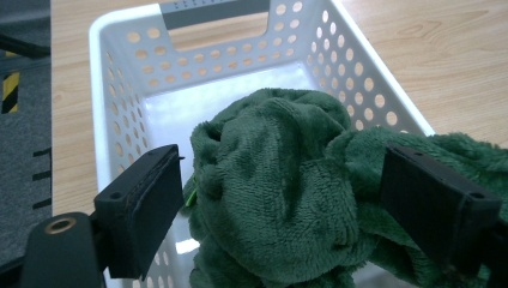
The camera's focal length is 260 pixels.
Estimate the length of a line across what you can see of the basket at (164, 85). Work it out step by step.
True size ≈ 17.4 cm
Edge pixels: (92, 101), (386, 68)
Apparent size = sqrt((386 - 92)^2 + (101 - 68)^2) = 296 px
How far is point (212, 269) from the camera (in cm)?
12.0
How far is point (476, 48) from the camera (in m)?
0.282
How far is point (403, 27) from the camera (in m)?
0.293
